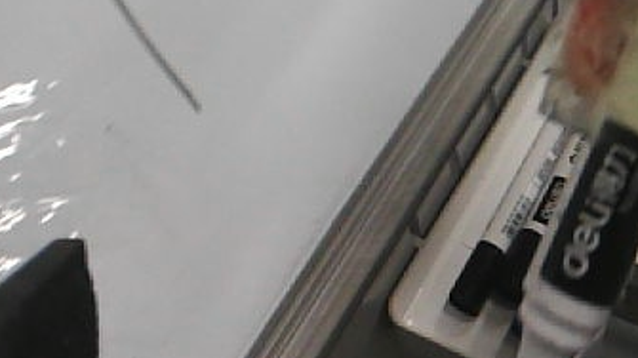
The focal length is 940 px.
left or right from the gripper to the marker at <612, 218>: right
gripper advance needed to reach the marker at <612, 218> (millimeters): 35
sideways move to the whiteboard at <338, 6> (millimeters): 8 left
